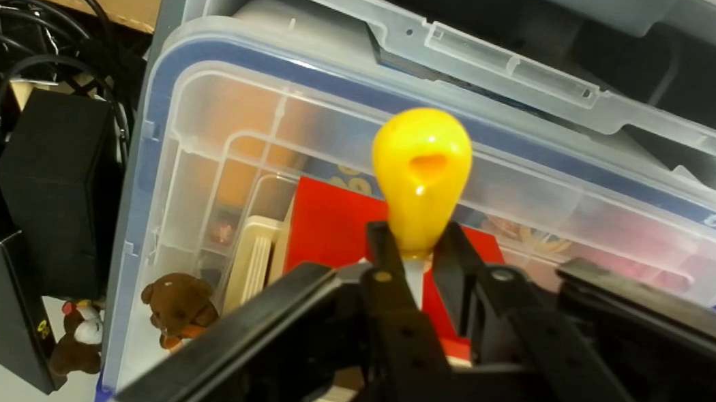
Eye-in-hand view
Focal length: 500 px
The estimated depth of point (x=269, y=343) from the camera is 9.9 centimetres.
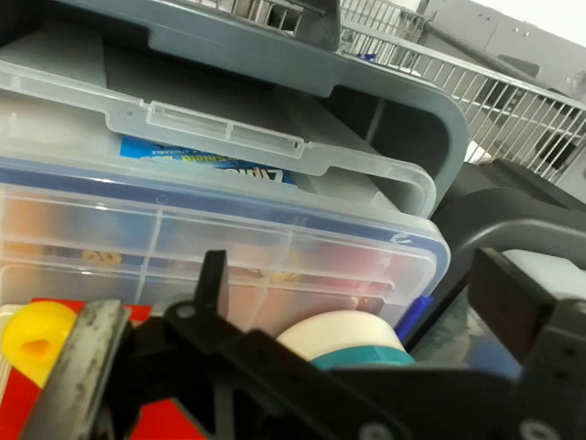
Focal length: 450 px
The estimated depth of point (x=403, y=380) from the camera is 9.3 centimetres.
